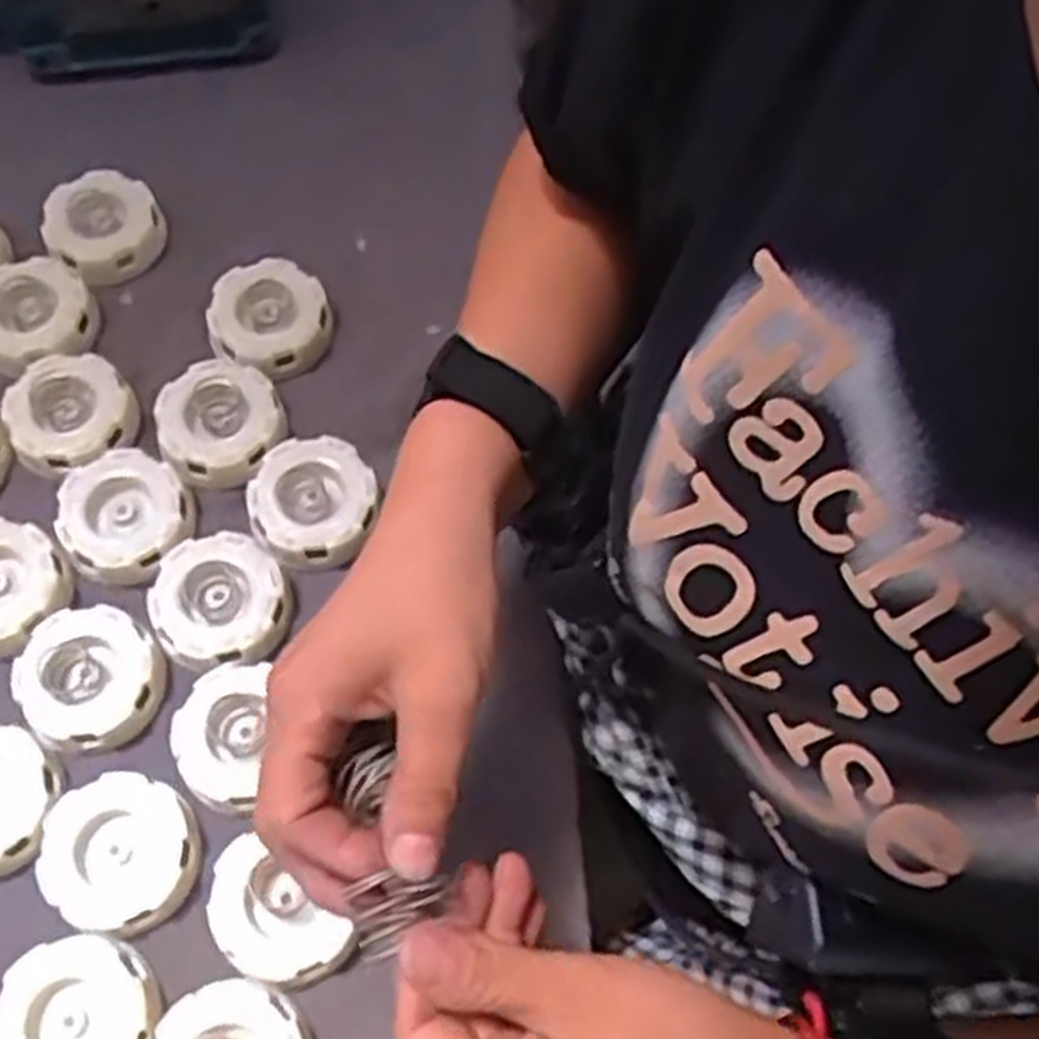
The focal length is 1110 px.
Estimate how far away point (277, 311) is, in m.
0.564
